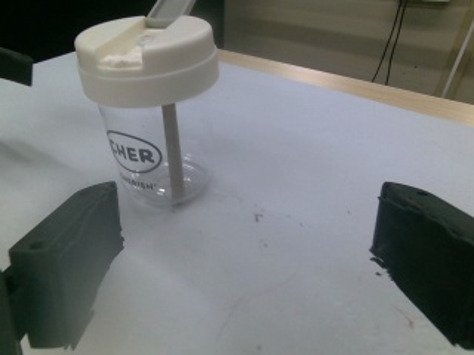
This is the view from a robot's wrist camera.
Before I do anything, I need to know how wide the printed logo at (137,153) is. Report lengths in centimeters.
3.4

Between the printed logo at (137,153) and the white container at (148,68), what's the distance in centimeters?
5.6

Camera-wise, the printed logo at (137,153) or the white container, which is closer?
white container

